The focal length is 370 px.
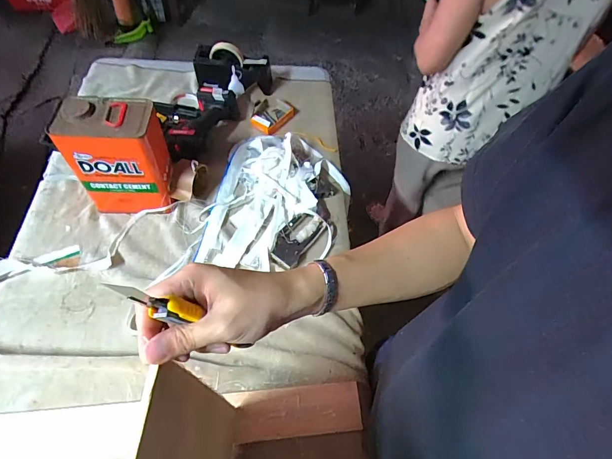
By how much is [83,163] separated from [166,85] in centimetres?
45.4

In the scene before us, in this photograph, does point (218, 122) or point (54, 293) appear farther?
point (218, 122)

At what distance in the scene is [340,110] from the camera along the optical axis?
2241mm

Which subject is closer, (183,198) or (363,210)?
(183,198)

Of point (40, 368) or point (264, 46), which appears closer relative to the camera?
point (40, 368)

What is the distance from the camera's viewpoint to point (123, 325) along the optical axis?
0.695 meters

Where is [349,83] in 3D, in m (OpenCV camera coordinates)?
(0.287, -0.965, 2.423)

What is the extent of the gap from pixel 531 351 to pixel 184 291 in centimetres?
25.3

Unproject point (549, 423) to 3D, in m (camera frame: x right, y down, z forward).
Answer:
(0.152, 0.121, 0.229)

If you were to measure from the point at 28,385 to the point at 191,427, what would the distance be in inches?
11.49

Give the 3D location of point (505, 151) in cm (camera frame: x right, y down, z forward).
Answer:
(18.5, -7.2, 33.9)

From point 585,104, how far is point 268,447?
63.1 centimetres

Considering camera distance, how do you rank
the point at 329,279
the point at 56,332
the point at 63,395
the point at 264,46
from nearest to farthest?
the point at 329,279 → the point at 63,395 → the point at 56,332 → the point at 264,46

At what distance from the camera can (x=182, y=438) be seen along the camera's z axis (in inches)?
22.80

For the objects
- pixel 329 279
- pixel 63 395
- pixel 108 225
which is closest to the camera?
pixel 329 279

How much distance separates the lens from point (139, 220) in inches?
32.29

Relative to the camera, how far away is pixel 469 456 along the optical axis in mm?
296

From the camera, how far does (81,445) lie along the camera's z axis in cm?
59.6

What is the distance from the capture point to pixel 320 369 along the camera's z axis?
0.667 m

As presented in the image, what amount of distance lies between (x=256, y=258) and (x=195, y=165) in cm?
24.5

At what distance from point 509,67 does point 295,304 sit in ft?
2.756

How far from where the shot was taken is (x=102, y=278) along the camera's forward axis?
28.86 inches

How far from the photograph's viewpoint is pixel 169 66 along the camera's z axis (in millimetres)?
1117
